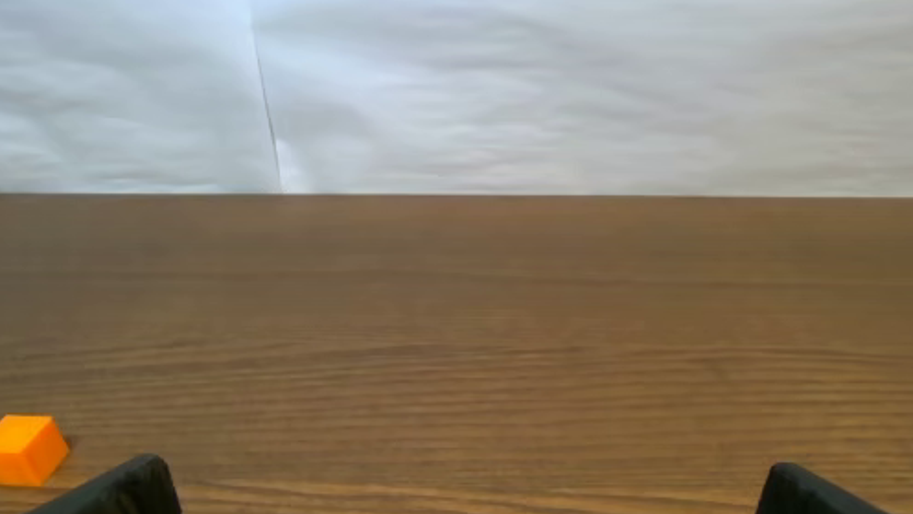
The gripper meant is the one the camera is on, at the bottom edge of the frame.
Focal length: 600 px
Tell me how far into the scene the small orange cube sits, measured from the camera.
Answer: approx. 12.0 inches
how much do we shift the wrist sideways to center the fingers on the small orange cube
Answer: left: 9.1 inches
